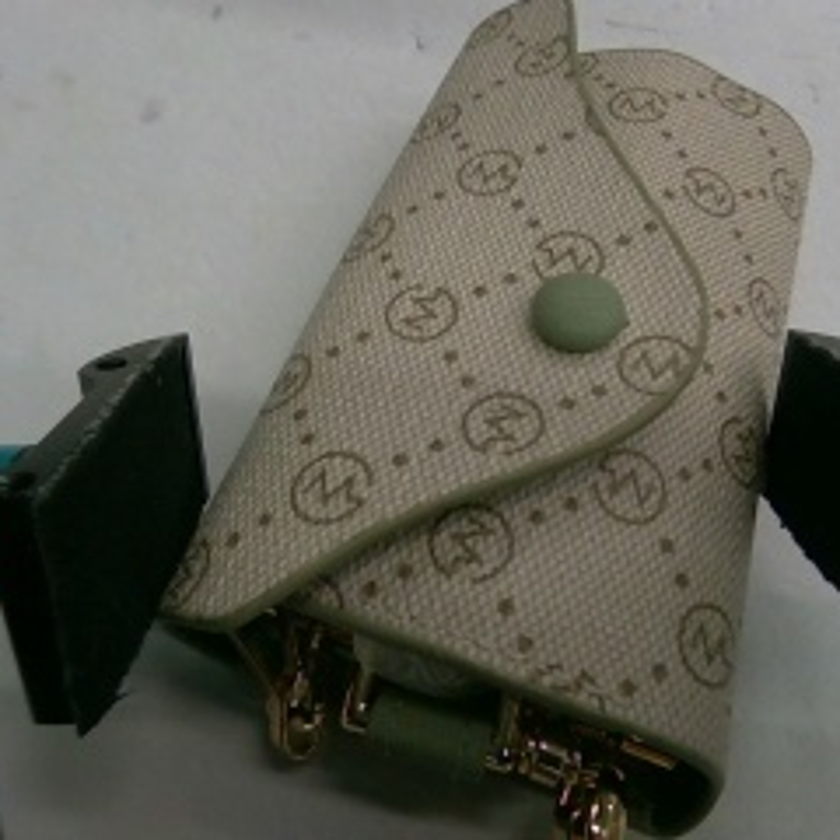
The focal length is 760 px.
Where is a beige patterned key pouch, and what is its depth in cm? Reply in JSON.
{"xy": [467, 565], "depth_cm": 7.4}
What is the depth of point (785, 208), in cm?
11.2
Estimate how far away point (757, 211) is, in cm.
10.7
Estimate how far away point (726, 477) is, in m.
0.09
